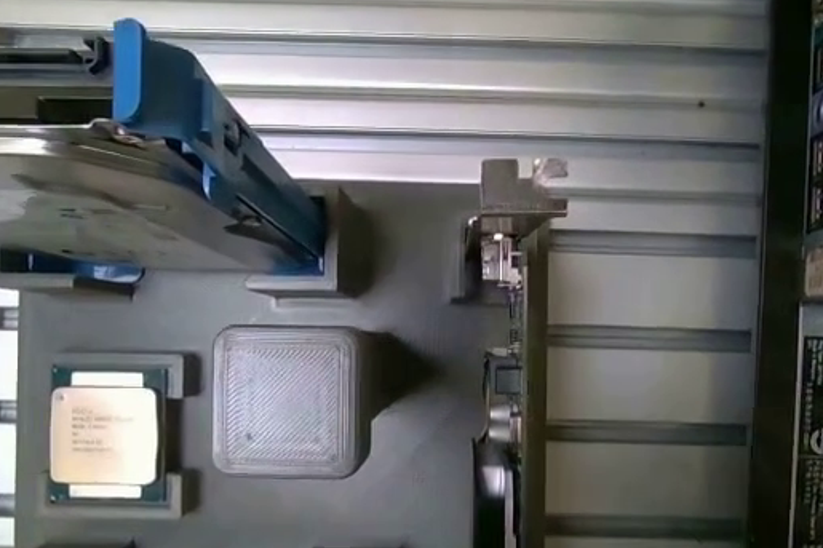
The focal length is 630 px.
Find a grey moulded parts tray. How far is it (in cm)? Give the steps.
Pixel: (294, 387)
Endpoints: (293, 476), (297, 326)
Size in the image = √((297 − 293)² + (476 − 326)²) = 150 px
Physical size ≈ 2.8 cm
Distance = focal length × physical size / size in the image = 630 × 2.8 / 150 = 11.8 cm
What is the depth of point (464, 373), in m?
0.255
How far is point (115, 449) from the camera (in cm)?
24.0
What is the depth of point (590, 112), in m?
0.262
